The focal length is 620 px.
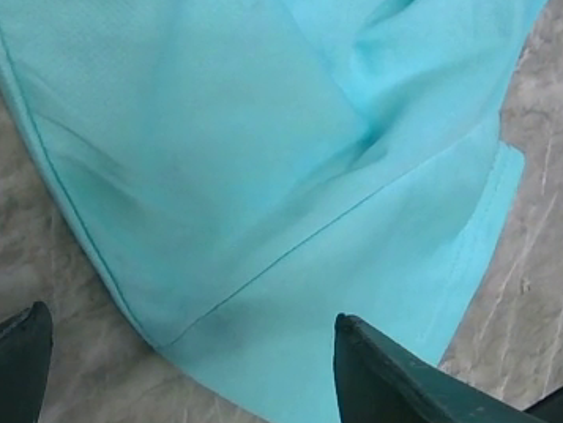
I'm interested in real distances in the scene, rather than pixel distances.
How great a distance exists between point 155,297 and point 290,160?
67 mm

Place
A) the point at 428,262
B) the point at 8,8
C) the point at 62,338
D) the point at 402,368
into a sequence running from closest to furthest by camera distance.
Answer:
1. the point at 402,368
2. the point at 8,8
3. the point at 62,338
4. the point at 428,262

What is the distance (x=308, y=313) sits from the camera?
0.23 m

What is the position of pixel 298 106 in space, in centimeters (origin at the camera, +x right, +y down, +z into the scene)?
(0.5, -3.5, 21.4)

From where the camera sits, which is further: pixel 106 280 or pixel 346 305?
pixel 346 305

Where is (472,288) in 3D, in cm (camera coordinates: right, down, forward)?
(8.6, 3.5, 29.0)

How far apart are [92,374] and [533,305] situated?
25.4cm

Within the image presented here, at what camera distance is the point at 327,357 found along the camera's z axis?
0.24 metres

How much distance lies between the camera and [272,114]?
0.682 ft

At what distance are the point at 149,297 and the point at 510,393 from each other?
0.770 feet

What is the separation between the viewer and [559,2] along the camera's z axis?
0.34 metres

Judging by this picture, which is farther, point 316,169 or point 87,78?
point 316,169

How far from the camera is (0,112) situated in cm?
16.5

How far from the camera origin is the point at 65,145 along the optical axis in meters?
0.17

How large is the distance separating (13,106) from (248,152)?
7.6 centimetres

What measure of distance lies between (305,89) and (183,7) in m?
0.06

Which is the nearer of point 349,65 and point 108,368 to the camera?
point 108,368

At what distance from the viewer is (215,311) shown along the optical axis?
0.20 meters

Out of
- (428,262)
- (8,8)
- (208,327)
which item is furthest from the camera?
(428,262)

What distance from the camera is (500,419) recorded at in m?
0.09

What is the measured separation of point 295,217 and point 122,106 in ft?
0.24

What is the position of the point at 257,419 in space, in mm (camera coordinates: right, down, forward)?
(-9, 79, 232)

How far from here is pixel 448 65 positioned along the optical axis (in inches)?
9.71
